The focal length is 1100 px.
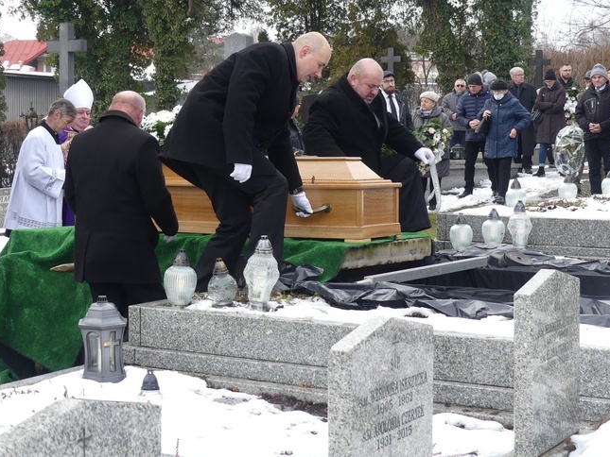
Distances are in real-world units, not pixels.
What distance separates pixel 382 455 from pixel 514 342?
773 mm

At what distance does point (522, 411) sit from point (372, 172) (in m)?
3.31

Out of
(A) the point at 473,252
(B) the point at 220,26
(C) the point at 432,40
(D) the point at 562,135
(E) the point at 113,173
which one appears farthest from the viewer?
(B) the point at 220,26

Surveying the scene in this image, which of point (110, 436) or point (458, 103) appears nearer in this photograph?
point (110, 436)

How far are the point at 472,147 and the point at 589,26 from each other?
92.6 ft

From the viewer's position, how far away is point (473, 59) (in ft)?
75.9

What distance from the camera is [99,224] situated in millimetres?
6102

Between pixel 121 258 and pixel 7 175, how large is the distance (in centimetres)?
1233

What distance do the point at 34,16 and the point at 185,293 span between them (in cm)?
2306

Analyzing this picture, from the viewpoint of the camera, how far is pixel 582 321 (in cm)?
545

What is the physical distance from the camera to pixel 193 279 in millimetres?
5711

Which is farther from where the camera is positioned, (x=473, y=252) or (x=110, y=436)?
(x=473, y=252)

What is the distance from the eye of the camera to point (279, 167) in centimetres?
658

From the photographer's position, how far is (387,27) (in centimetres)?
2692

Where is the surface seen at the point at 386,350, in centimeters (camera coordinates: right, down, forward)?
(27, 41, 364)

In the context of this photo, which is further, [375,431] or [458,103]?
[458,103]

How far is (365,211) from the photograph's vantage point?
6.97m

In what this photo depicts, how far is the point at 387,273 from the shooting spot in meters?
6.89

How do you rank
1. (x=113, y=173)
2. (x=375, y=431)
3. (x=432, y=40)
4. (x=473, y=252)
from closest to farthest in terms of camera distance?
(x=375, y=431) < (x=113, y=173) < (x=473, y=252) < (x=432, y=40)

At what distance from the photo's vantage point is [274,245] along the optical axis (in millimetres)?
6049

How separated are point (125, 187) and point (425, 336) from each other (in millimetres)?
2660

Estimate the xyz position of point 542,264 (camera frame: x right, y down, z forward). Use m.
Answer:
(1.66, 0.25, 7.67)

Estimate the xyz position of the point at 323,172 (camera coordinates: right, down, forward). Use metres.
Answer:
(0.12, -0.36, 7.08)
